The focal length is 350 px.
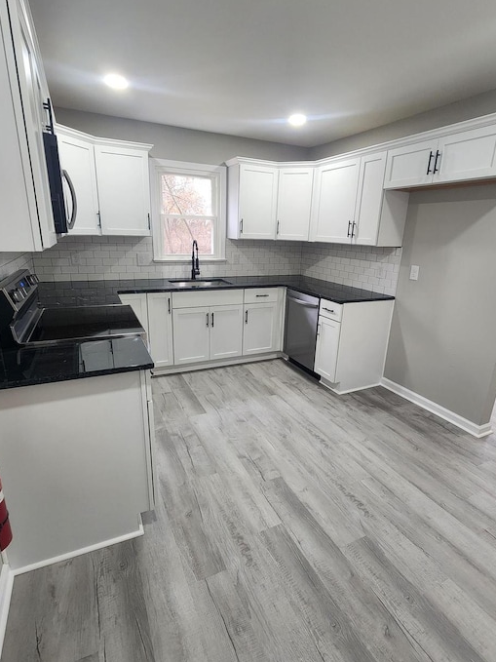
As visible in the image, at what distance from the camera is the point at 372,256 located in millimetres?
3668

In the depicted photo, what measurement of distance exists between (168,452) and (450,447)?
2140 millimetres

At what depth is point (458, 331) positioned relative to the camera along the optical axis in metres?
2.88

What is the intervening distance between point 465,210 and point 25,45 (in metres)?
2.94

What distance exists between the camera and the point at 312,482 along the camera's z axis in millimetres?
2230

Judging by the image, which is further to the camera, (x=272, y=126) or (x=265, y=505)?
(x=272, y=126)

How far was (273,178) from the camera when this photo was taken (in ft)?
13.0

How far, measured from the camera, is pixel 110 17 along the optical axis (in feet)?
6.03

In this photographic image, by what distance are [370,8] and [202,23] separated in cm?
86

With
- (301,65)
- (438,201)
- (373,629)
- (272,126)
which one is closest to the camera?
(373,629)

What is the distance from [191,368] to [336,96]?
290 centimetres

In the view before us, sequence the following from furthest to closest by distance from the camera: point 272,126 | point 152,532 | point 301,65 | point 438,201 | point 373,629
point 272,126, point 438,201, point 301,65, point 152,532, point 373,629

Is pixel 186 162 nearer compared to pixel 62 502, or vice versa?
pixel 62 502

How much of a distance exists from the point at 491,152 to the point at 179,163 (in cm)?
293

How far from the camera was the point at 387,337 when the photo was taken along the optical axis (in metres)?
3.58

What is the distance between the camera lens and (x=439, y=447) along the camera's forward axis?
2621 mm

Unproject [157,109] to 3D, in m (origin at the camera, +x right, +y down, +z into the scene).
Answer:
(-0.83, -2.03, 3.20)

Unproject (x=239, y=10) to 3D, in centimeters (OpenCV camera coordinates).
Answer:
(-4, -160, 175)

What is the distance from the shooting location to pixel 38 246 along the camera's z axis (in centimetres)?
130

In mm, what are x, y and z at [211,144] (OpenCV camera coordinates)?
(-407, -2121, 3971)

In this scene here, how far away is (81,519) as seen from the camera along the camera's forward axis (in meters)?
1.69

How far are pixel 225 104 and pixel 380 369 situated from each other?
116 inches

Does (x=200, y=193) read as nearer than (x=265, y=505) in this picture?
No
